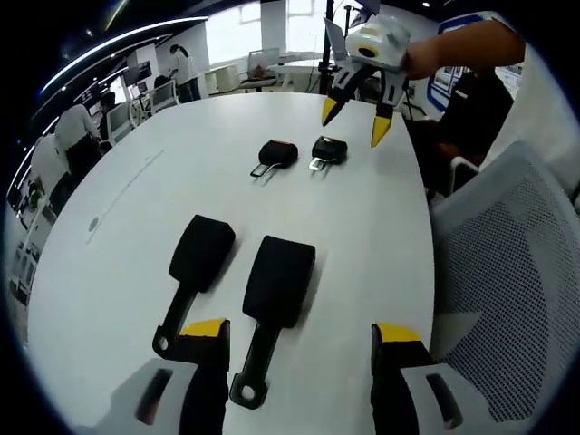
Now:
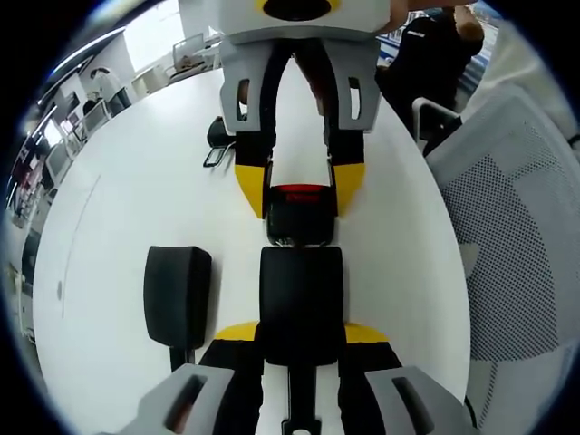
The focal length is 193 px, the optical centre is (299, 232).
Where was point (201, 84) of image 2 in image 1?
[268, 102]
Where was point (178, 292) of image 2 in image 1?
[205, 249]
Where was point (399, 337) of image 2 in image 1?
[354, 342]
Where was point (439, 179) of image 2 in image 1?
[441, 227]
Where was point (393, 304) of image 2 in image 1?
[358, 313]
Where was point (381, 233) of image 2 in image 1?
[367, 257]
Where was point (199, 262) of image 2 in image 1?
[226, 236]
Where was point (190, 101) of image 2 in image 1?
[253, 115]
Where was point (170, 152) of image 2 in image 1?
[227, 155]
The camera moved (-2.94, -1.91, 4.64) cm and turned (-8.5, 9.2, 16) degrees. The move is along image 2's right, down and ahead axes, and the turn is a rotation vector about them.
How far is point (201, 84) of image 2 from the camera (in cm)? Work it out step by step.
Match in image 1: (268, 102)
Lens distortion: too large to triangulate
Depth by eye ≈ 31.9 cm
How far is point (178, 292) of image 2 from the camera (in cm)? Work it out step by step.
Match in image 1: (205, 249)
Lens distortion: too large to triangulate
Depth by eye ≈ 10.4 cm
